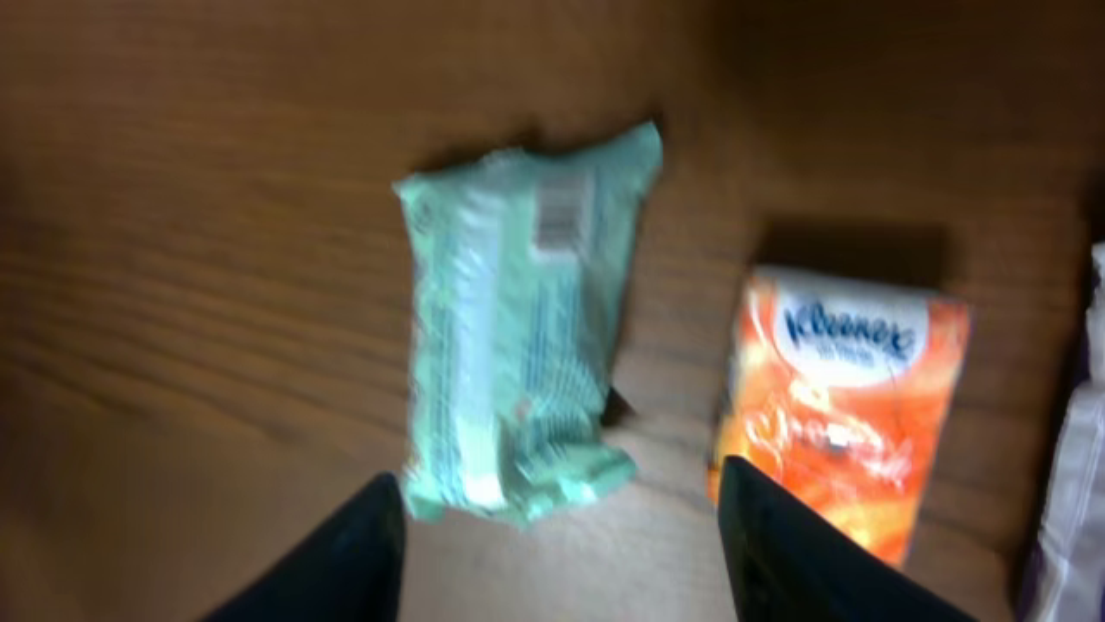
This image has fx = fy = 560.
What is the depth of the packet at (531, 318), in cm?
15.4
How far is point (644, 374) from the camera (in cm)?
18.8
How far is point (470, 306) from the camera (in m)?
0.148
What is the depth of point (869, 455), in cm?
14.5
